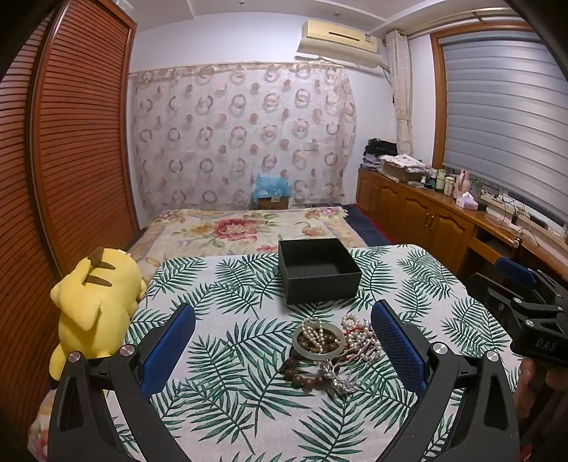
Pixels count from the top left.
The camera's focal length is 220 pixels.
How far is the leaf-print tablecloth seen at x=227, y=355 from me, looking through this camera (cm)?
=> approx. 26.6 centimeters
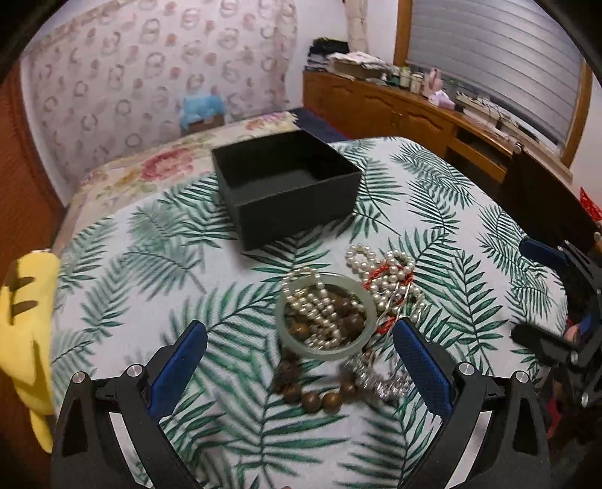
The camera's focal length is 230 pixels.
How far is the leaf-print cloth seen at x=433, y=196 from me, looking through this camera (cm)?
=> approx. 29.4 centimeters
